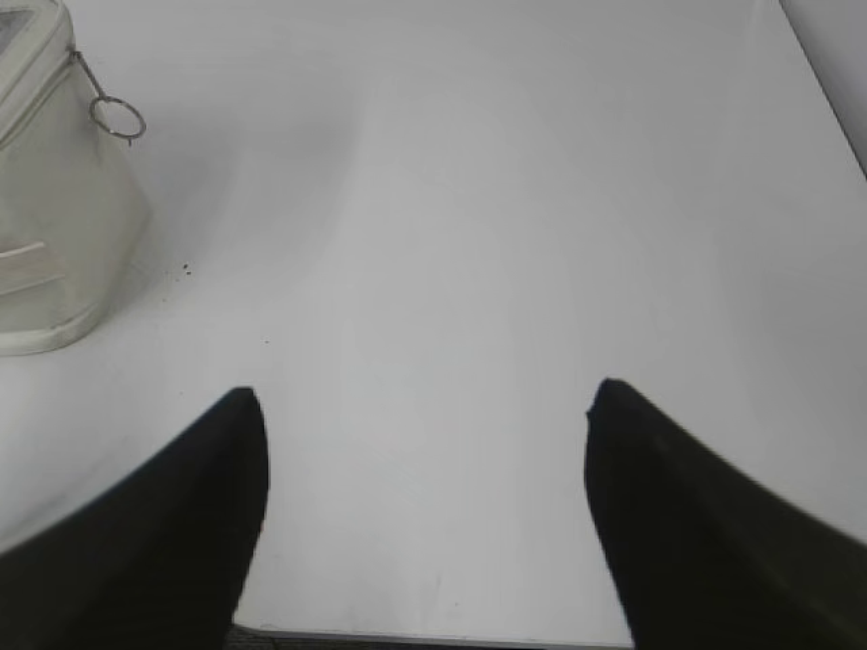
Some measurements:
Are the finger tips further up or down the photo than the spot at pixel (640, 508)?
Up
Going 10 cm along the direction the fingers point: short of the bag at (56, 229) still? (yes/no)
Yes
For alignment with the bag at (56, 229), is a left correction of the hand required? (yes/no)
Yes
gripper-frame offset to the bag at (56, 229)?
Left 18.6 cm, down 3.5 cm, forward 23.2 cm
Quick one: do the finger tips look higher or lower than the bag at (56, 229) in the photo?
Lower
